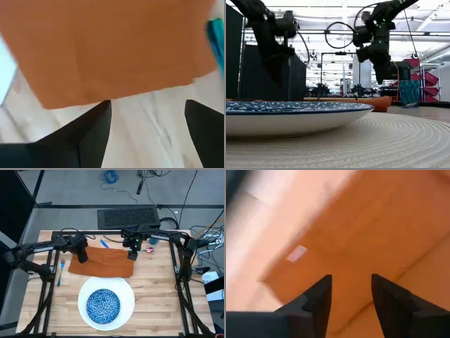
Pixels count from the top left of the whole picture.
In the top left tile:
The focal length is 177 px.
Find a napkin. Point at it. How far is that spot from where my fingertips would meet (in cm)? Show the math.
Where the fingertips would meet: at (148, 105), depth ≈ 10.9 cm
Napkin: at (108, 36), depth ≈ 18.3 cm
Ahead = object depth - fingertip depth = 18.3 - 10.9 = 7.4 cm
Right of the fingertips ≈ -3.4 cm
Down from the fingertips ≈ -5.9 cm
Total distance = sqrt(ahead^2 + right^2 + down^2) = sqrt(7.4^2 + (-3.4)^2 + (-5.9)^2) = 10.1 cm
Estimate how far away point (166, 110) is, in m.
0.201
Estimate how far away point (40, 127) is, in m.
0.234
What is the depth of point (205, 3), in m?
0.162
